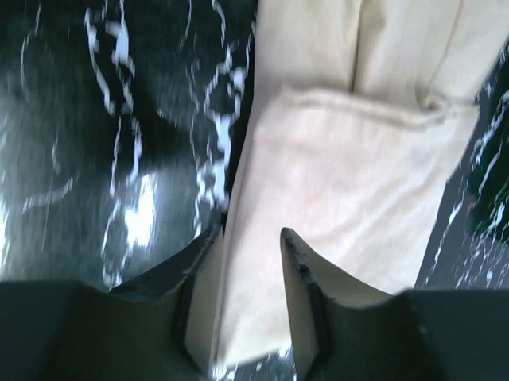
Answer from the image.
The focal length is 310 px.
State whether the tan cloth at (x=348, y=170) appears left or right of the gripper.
The answer is right.

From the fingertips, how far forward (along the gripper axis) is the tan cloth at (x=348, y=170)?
Around 0.086 m to go.

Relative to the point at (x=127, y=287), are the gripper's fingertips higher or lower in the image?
The gripper's fingertips are higher in the image.

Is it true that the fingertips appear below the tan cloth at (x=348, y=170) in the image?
Yes.

